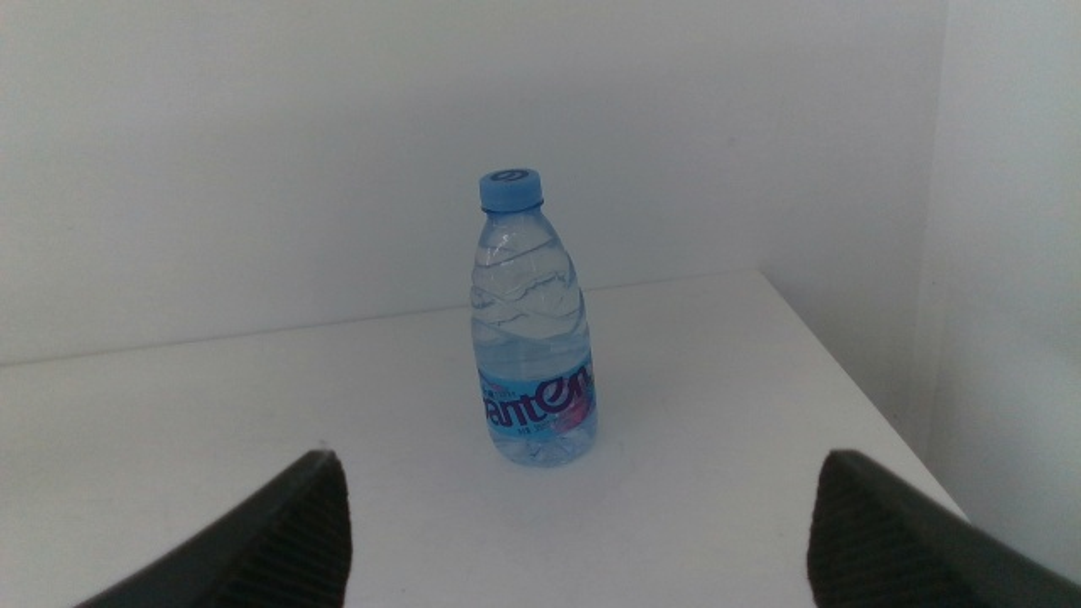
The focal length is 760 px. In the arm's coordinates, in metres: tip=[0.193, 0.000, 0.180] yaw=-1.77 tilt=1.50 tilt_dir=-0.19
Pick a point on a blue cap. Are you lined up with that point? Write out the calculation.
Blue cap: pixel (512, 195)
Going straight down, the gripper lands: below the image
Gap right in the image ≈ -0.024 m
Gap up in the image ≈ 0.270 m
Image right, in the arm's axes = (cos(yaw), sin(yaw)) = (cos(-1.77), sin(-1.77)) = (-0.198, -0.980)
Image up, in the arm's axes = (-sin(yaw), cos(yaw)) = (0.980, -0.198)
Move = gap right × image right + gap up × image up = -0.024 × (-0.198, -0.980) + 0.270 × (0.980, -0.198) = (0.269, -0.030) m
New position = tip + move = (0.193, 0.000) + (0.269, -0.030) = (0.462, -0.030) m
Length of the move = √(0.269² + (-0.030)²) = 0.271 m
Lined up (within 0.02 m)? 0.271 ≥ 0.02, so no
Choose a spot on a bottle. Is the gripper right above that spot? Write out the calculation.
Bottle: pixel (531, 328)
Going straight down, the gripper lands: below the image
Gap right in the image ≈ -0.020 m
Gap up in the image ≈ 0.261 m
Image right, in the arm's axes = (cos(yaw), sin(yaw)) = (cos(-1.77), sin(-1.77)) = (-0.198, -0.980)
Image up, in the arm's axes = (-sin(yaw), cos(yaw)) = (0.980, -0.198)
Move = gap right × image right + gap up × image up = -0.020 × (-0.198, -0.980) + 0.261 × (0.980, -0.198) = (0.260, -0.032) m
New position = tip + move = (0.193, 0.000) + (0.260, -0.032) = (0.453, -0.032) m
Length of the move = √(0.260² + (-0.032)²) = 0.262 m
Lined up (within 0.02 m)? 0.262 ≥ 0.02, so no
